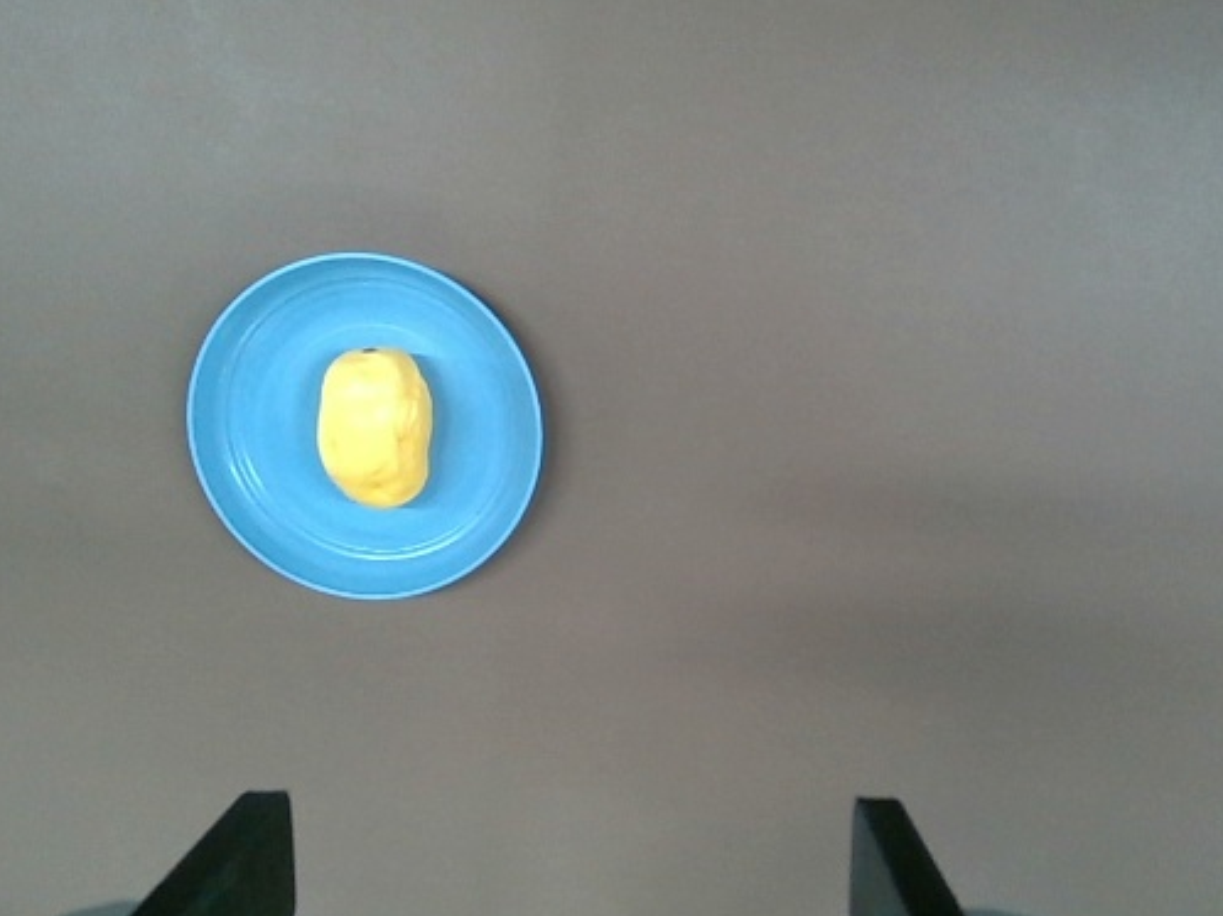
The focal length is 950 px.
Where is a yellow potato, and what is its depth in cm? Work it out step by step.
Location: (374, 418)
Opposite edges: (374, 349), (374, 504)
Size in the image = 504 − 349 = 155 px
Physical size ≈ 8.5 cm
Depth = focal length × physical size ÷ size in the image = 950 × 8.5 ÷ 155 = 52.1 cm
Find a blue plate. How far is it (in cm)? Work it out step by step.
Location: (330, 305)
Opposite edges: (190, 426), (541, 426)
Size in the image = 541 − 190 = 351 px
Physical size ≈ 19.8 cm
Depth = focal length × physical size ÷ size in the image = 950 × 19.8 ÷ 351 = 53.6 cm
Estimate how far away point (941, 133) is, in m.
0.53
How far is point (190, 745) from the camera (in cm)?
59.8
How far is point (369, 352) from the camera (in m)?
0.51
